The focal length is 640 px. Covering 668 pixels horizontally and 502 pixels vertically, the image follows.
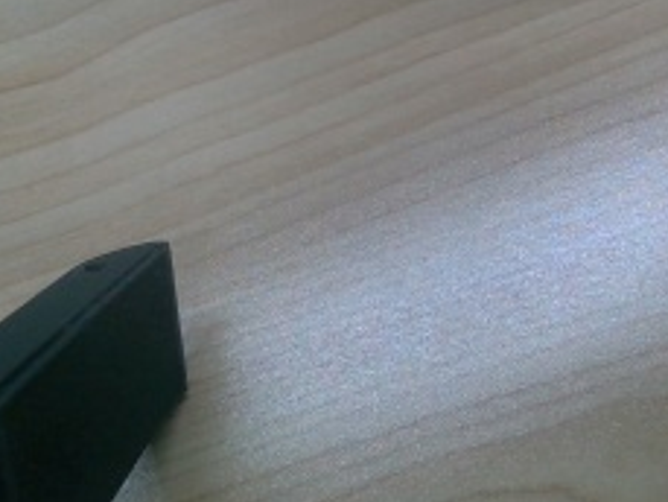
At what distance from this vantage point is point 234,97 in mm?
78

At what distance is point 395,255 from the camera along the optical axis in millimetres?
67

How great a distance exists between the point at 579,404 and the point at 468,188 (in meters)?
0.025

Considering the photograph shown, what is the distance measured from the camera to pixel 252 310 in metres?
0.065

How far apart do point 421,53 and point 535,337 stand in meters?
0.038

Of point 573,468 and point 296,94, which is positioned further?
point 296,94

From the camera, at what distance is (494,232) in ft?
0.218

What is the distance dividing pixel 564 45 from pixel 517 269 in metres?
0.031

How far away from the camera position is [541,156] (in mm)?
69

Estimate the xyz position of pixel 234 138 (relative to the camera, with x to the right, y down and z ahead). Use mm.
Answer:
(-11, -13, 75)

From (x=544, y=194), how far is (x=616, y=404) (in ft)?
0.077

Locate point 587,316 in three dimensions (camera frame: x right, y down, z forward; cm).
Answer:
(2.6, 0.7, 6.1)

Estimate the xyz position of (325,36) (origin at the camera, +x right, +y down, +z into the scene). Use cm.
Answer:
(-0.1, -2.7, 8.0)

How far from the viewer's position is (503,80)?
0.074m

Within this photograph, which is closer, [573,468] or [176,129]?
[573,468]

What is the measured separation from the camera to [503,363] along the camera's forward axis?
6.1cm

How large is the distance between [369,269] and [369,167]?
1.2 cm

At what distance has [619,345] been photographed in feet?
0.195

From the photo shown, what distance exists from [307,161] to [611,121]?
0.117ft

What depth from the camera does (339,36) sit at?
80 millimetres
